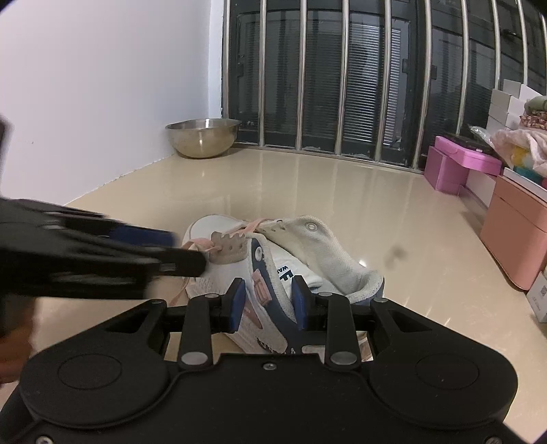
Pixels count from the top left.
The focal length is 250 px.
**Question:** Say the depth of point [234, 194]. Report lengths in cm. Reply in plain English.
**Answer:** Point [234, 194] sits about 50 cm away.

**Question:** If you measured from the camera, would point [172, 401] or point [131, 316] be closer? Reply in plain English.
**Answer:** Point [172, 401] is closer to the camera.

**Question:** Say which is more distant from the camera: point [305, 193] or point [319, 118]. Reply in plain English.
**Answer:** Point [319, 118], it's more distant.

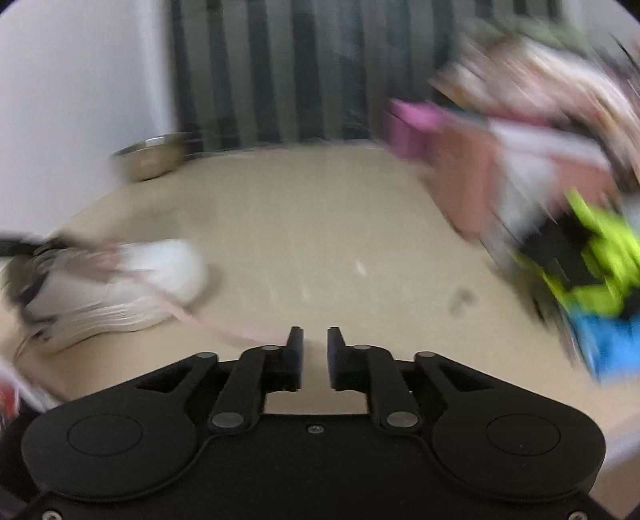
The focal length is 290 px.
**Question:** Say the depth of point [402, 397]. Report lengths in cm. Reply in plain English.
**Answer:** Point [402, 397] sits about 7 cm away.

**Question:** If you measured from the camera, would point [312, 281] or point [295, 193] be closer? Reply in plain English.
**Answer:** Point [312, 281] is closer to the camera.

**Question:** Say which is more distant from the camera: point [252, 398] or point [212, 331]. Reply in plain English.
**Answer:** Point [212, 331], it's more distant.

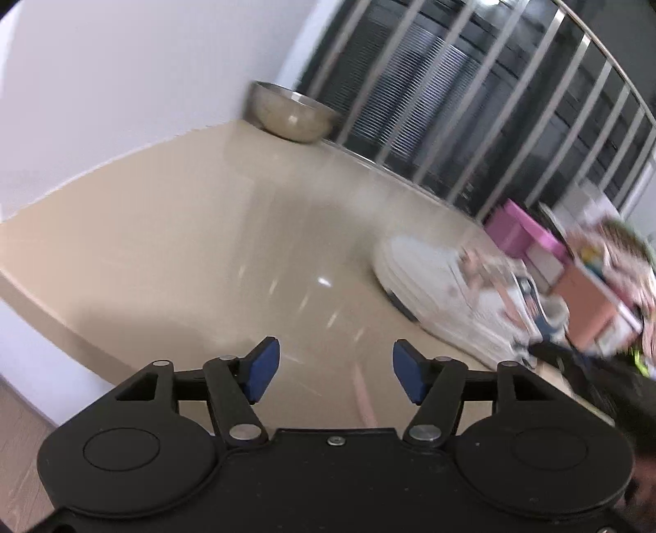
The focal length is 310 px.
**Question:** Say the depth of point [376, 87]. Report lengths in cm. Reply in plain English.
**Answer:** Point [376, 87] sits about 76 cm away.

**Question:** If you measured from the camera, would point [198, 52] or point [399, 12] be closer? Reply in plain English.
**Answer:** Point [198, 52] is closer to the camera.

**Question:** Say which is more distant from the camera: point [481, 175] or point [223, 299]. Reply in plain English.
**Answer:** Point [481, 175], it's more distant.

